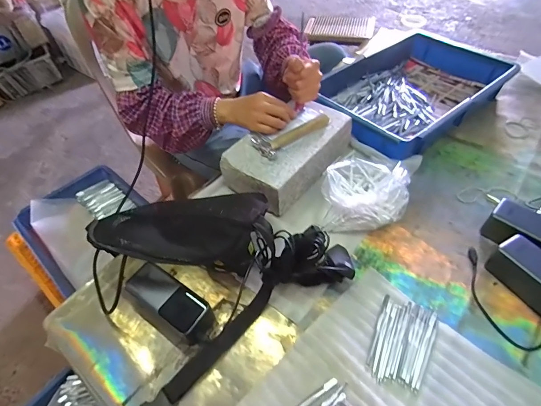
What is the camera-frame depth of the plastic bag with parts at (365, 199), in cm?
57.1
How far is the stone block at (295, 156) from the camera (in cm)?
63.7
